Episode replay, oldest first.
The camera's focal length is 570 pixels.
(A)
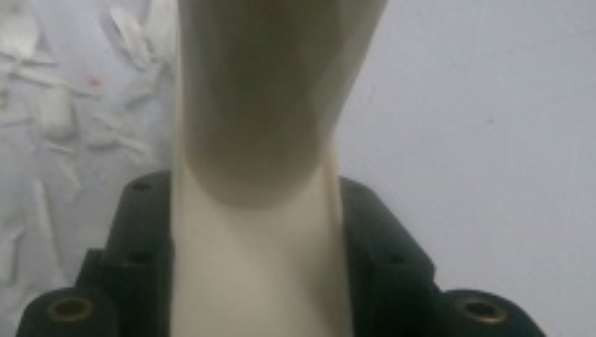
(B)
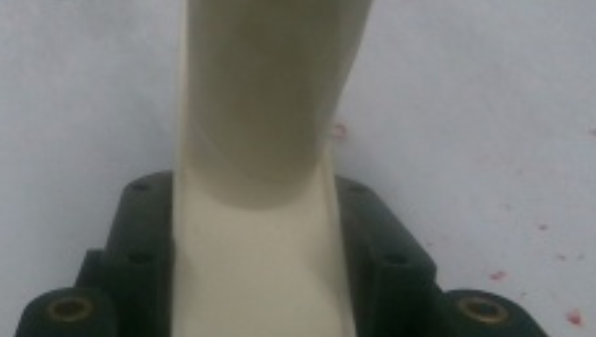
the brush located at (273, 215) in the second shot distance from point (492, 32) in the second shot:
18 centimeters
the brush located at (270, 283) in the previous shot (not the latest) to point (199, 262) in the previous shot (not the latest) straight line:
1 centimeter
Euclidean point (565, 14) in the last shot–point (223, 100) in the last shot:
21 centimeters
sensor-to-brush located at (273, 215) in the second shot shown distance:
10 centimeters
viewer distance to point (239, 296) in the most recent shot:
9 centimeters
